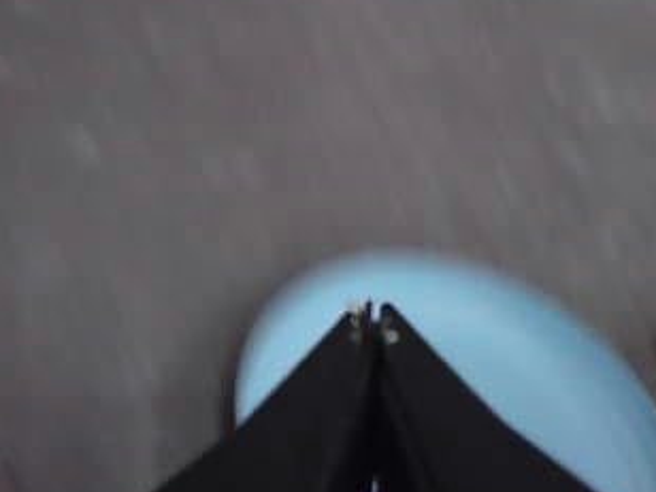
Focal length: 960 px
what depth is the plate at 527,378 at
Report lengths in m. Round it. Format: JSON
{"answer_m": 0.47}
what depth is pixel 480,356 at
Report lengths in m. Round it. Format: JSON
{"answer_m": 0.47}
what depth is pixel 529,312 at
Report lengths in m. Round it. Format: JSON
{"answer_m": 0.48}
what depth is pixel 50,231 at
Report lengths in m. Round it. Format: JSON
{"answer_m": 0.46}
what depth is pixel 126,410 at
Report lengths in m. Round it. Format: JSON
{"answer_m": 0.40}
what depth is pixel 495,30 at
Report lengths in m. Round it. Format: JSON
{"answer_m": 0.73}
